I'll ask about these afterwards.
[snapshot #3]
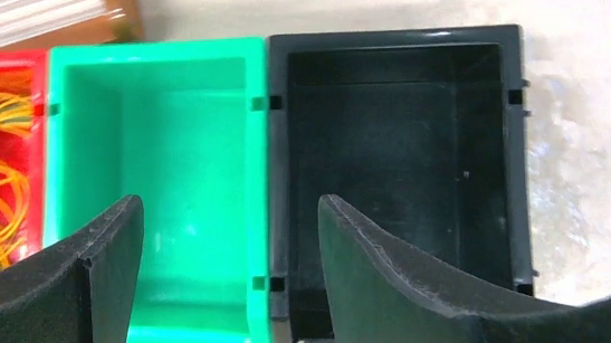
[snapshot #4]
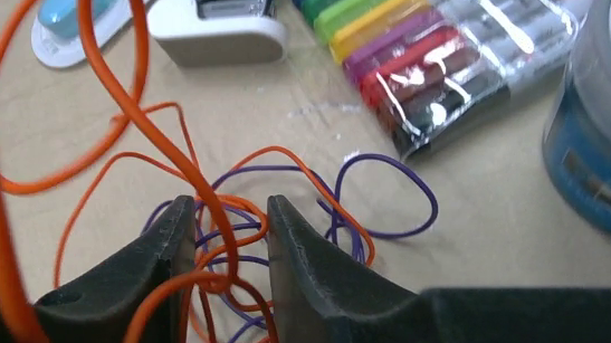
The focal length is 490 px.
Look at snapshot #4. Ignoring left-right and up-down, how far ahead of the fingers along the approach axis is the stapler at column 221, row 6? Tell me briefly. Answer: 4.2 inches more.
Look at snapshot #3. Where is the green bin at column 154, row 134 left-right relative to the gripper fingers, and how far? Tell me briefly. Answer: Probably 2.1 inches left.
